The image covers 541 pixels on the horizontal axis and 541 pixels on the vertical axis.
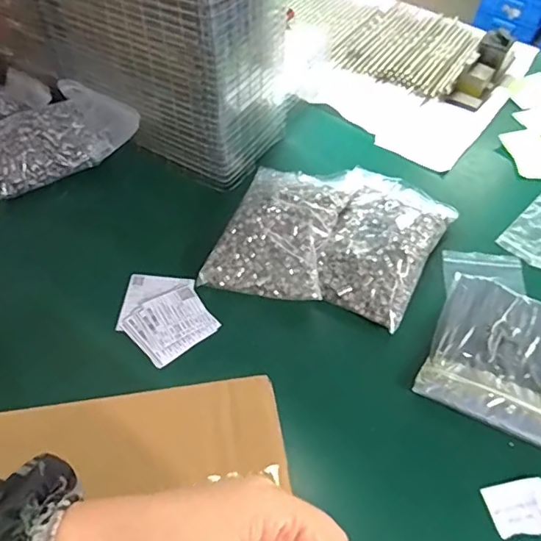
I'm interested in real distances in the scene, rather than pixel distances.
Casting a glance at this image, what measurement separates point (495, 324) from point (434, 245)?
0.13 m

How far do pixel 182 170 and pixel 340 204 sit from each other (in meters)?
0.25

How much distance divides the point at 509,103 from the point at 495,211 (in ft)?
0.91

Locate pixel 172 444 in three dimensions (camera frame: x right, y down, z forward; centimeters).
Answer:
(-6.1, 10.9, 33.0)

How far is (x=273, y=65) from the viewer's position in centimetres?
73.8

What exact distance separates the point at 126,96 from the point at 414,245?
44.0cm

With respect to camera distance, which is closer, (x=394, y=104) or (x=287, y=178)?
(x=287, y=178)

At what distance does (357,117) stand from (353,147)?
0.08 meters

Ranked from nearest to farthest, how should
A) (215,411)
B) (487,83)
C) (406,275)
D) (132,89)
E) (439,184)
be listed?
(215,411), (406,275), (132,89), (439,184), (487,83)

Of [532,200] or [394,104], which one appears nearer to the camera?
[532,200]

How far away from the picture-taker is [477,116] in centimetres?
89.7

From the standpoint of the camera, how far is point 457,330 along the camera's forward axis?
605 millimetres

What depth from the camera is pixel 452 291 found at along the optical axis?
0.65 m

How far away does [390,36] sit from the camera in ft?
3.31

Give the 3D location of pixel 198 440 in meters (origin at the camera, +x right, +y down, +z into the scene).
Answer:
(-0.045, 0.108, 0.333)

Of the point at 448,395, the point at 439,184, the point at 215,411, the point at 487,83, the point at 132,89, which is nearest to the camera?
the point at 215,411

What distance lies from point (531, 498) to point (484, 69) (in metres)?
0.72

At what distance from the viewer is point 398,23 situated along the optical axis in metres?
1.03

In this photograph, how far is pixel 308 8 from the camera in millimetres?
1090

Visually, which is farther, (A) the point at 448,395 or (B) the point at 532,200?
(B) the point at 532,200

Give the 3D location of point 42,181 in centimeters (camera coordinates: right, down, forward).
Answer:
(-31.6, -12.4, 73.1)

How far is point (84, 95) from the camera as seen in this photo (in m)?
0.77

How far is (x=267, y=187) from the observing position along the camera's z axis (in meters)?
0.69
